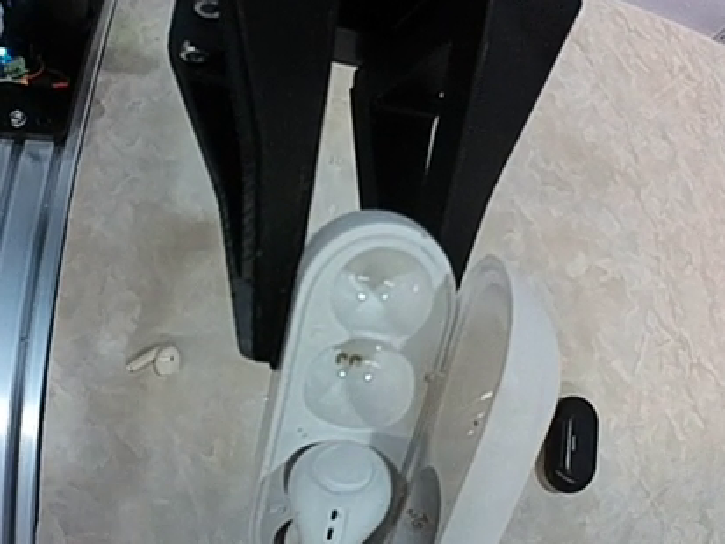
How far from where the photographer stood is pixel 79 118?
0.367 m

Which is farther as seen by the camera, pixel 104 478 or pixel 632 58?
pixel 632 58

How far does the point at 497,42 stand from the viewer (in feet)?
0.310

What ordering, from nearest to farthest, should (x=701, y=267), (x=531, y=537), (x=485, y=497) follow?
(x=485, y=497) < (x=531, y=537) < (x=701, y=267)

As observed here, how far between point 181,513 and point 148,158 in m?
0.226

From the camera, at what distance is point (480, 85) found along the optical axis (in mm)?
95

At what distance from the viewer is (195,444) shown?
332 mm

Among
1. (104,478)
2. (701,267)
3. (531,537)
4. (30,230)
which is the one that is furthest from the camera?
(701,267)

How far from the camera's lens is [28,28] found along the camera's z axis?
1.071ft

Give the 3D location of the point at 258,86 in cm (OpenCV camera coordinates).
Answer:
(-1.5, -2.7, 8.4)

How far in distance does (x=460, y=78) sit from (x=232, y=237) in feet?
0.162

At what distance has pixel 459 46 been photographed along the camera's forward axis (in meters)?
0.100

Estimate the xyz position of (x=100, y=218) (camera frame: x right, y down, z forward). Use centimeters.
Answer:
(-16.5, -3.4, 35.3)

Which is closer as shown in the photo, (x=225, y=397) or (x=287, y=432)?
(x=287, y=432)

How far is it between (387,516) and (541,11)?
0.291 feet

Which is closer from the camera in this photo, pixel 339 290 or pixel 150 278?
pixel 339 290

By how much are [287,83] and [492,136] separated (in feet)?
0.118

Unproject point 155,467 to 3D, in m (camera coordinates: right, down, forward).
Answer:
(-0.119, 0.114, 0.321)

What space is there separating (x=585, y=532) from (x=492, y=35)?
396 millimetres

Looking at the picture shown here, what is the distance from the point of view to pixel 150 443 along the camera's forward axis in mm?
324

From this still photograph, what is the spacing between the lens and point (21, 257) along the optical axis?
331 mm

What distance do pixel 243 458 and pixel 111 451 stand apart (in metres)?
0.078

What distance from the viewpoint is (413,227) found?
0.086 meters
